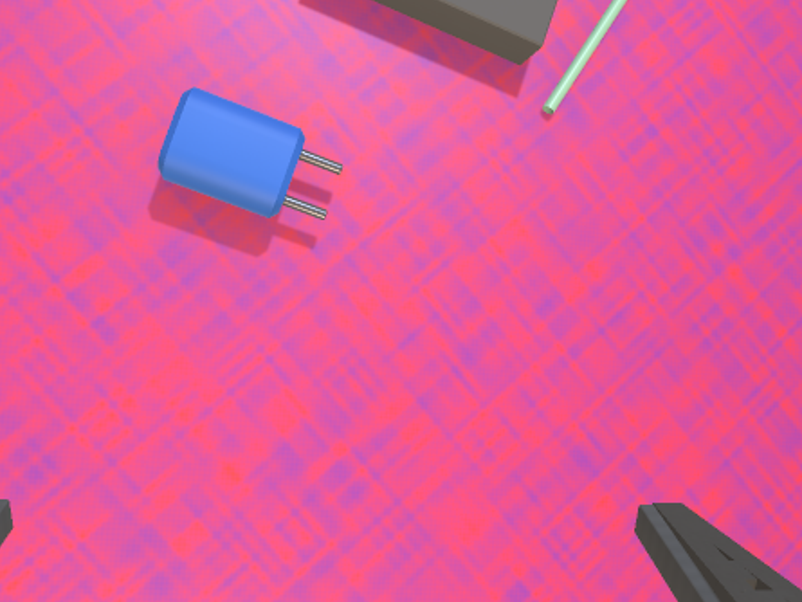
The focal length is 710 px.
How far is the plug from me, looking through this camera?
1) 25.8 cm
2) 42.5 cm
3) 9.5 cm
4) 15.6 cm
1
Does aligning the hand with pixel (65, 568) involve moving right?
1) No
2) Yes
1
Lateral offset direction of the plug relative to the TCP: left or right?
1) right
2) left
2
